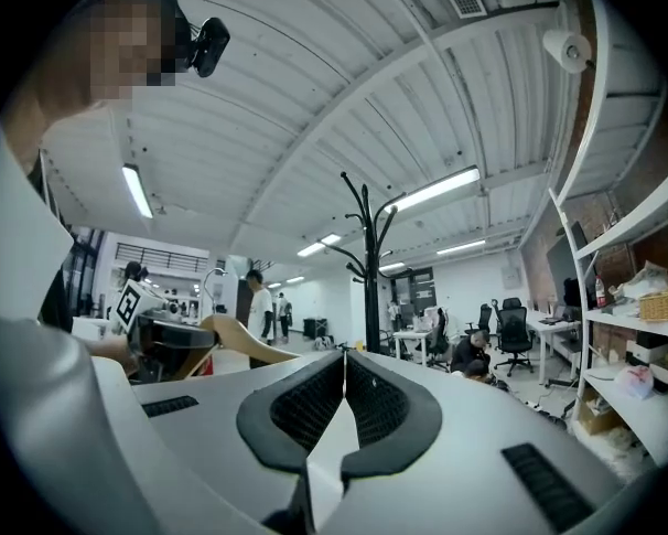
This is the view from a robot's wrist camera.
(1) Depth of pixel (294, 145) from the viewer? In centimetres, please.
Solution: 144.2
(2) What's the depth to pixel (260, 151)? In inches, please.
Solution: 62.6
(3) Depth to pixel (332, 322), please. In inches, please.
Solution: 196.1
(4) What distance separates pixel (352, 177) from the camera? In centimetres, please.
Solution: 201.8
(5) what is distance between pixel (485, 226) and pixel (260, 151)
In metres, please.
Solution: 4.387
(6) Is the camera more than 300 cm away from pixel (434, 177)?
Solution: no
